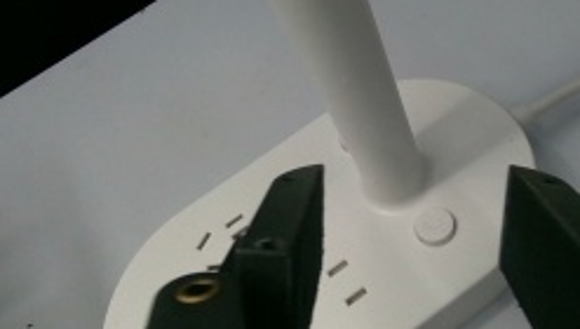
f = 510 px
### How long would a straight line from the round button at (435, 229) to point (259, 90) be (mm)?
About 150 mm.

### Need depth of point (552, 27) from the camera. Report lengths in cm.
About 24.0 cm.

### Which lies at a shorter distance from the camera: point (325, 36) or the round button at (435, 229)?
Point (325, 36).

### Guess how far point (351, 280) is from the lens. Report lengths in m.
About 0.178 m.

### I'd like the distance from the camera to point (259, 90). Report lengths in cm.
About 29.2 cm.

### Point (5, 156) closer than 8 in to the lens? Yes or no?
No.

